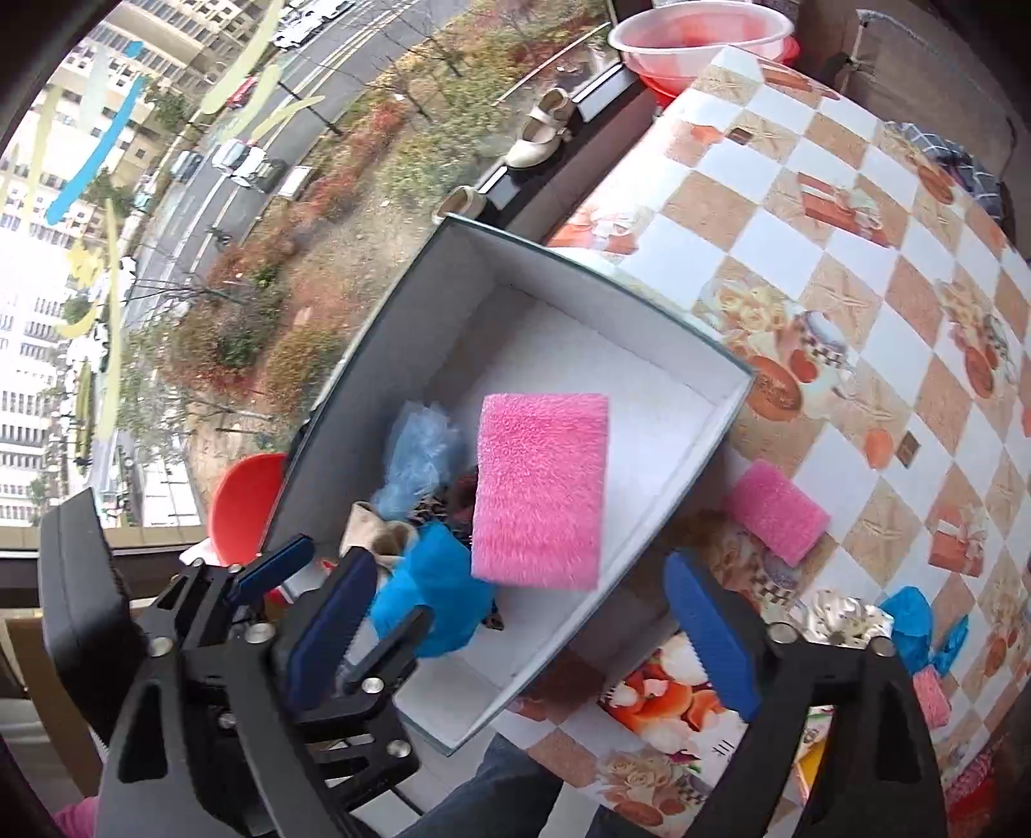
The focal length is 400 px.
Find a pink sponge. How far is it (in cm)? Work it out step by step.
Position in the image: (542, 449)
Edge pixels: (533, 586), (545, 394)
Apparent span = √((545 - 533)² + (586 - 394)²) = 192 px
Actual span ≈ 7.8 cm
Depth = focal length × actual span / apparent span = 400 × 7.8 / 192 = 16.2 cm
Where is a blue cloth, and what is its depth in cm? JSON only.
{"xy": [452, 603], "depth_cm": 19.6}
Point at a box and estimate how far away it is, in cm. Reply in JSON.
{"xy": [488, 312], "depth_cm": 31.2}
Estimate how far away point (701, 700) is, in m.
0.178
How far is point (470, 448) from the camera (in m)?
0.306
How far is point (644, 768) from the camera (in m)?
0.235
